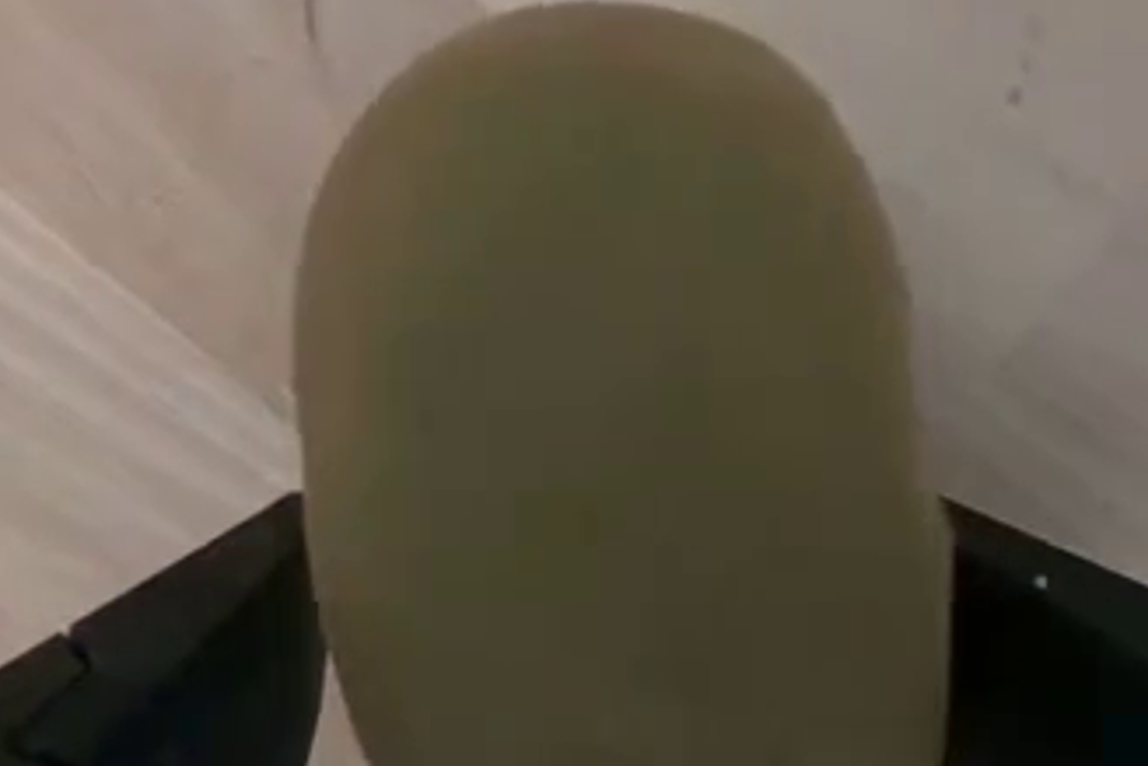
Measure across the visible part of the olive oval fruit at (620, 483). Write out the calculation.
Physical size ≈ 4.5 cm
Opposite edges: (305, 528), (918, 441)
Size in pixels = √((918 - 305)² + (528 - 441)²) = 619 px
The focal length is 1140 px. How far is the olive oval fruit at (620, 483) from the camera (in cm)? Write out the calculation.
Depth = focal length × physical size / size in pixels = 1140 × 4.5 / 619 = 8.3 cm
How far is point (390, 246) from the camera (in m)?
0.082
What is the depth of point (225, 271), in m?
0.127
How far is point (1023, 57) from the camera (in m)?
0.110
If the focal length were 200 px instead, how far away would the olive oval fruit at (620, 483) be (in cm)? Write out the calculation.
Depth = focal length × physical size / size in pixels = 200 × 4.5 / 619 = 1.5 cm
